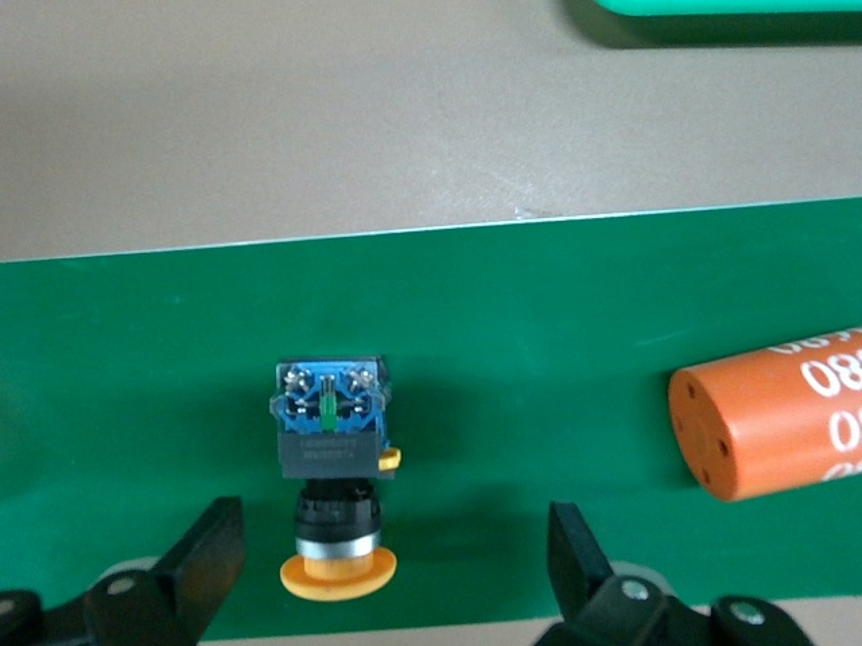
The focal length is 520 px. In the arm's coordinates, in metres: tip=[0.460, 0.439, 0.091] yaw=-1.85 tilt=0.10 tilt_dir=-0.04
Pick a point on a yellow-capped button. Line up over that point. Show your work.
Yellow-capped button: pixel (330, 456)
Where the gripper would land: (406, 485)
Offset right in the picture: about -0.023 m
Offset up in the picture: about 0.018 m
Picture right, in the arm's axes = (cos(yaw), sin(yaw)) = (cos(-1.85), sin(-1.85)) = (-0.276, -0.961)
Picture up, in the arm's axes = (-sin(yaw), cos(yaw)) = (0.961, -0.276)
Move = offset right * picture right + offset up * picture up = -0.023 * (-0.276, -0.961) + 0.018 * (0.961, -0.276) = (0.024, 0.017) m
New position = tip + move = (0.460, 0.439) + (0.024, 0.017) = (0.484, 0.456) m
Distance to move = sqrt(0.024^2 + 0.017^2) = 0.029 m
Lined up before moving (within 0.02 m)? 0.029 >= 0.02, so no
